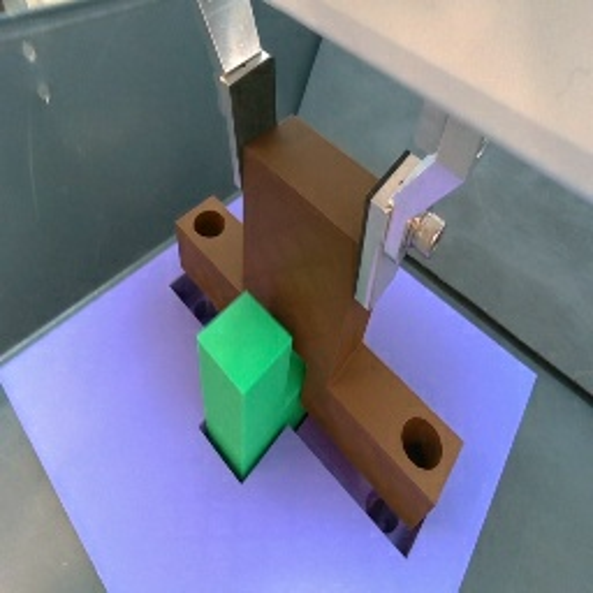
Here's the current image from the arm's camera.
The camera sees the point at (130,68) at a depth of 27.9 centimetres.
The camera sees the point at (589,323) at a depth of 28.8 centimetres.
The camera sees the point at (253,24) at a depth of 13.3 centimetres.
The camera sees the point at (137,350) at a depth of 21.3 centimetres.
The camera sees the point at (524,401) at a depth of 22.0 centimetres.
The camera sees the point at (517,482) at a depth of 25.0 centimetres.
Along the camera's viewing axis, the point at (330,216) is 12.9 centimetres out.
